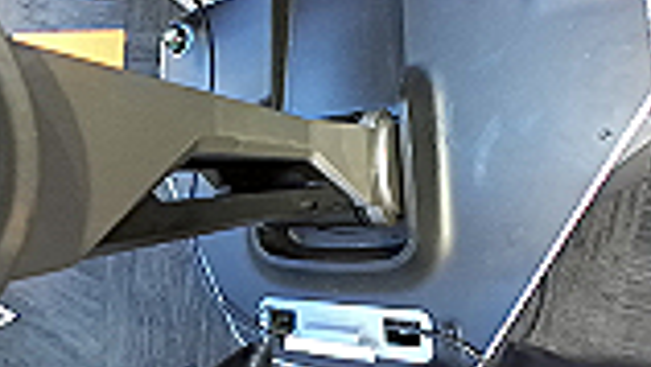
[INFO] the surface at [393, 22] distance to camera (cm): 48.8
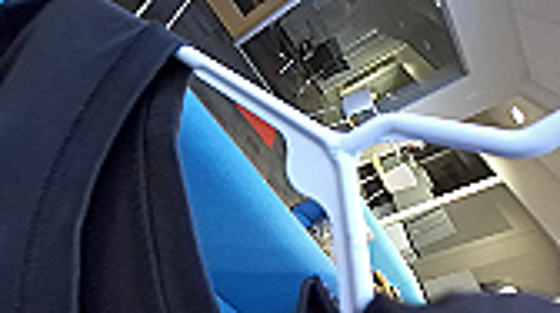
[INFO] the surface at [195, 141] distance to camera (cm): 72.4
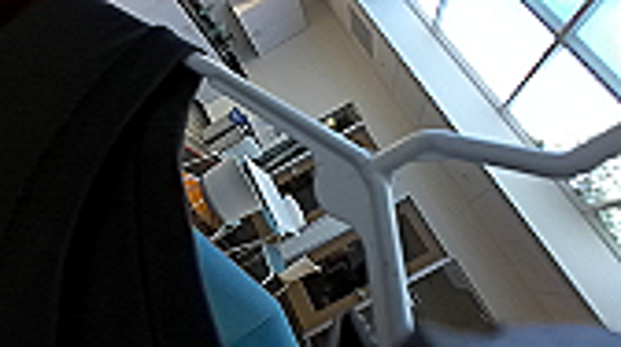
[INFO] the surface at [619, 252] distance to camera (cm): 318.6
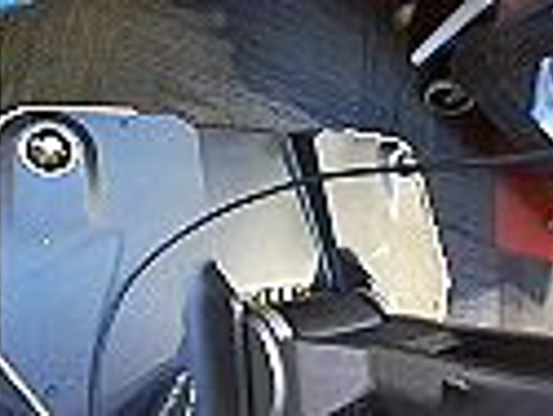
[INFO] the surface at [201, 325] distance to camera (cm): 43.5
